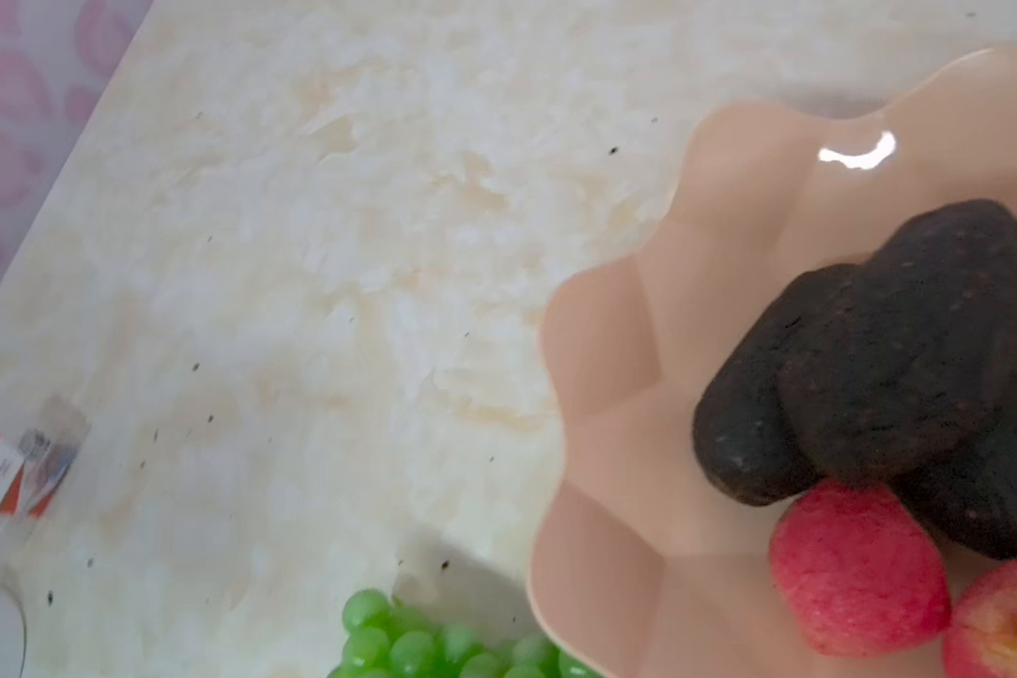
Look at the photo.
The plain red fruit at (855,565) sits 19.4 centimeters from the camera.
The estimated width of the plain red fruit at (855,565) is 4.6 centimeters.
